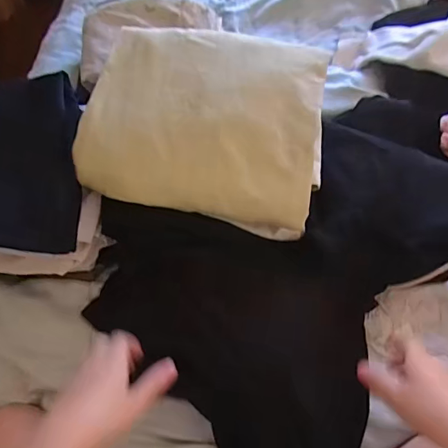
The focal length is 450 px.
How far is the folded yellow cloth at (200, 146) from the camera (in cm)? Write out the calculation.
Endpoints: (78, 125), (320, 186)
True span ≈ 30.5 cm
Span in the image = √((320 − 78)² + (186 − 125)²) = 250 px
Depth = focal length × true span / span in the image = 450 × 30.5 / 250 = 54.9 cm
